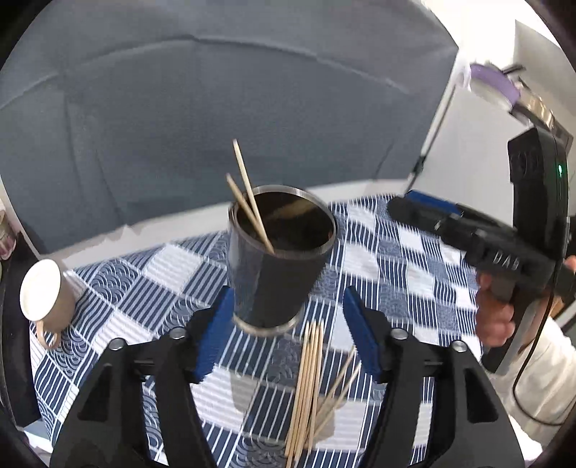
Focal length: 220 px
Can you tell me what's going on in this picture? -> A dark cup holding two thin sticks stands on a blue and white patterned cloth with more sticks lying in front of it, while a hand holds a black robot arm or gripper device on the right.
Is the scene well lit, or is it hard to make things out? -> The scene is brightly lit and easy to make out.
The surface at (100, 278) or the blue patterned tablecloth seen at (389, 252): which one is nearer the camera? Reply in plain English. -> The surface at (100, 278).
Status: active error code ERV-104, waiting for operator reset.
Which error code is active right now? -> ERV-104
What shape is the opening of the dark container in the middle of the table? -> Round
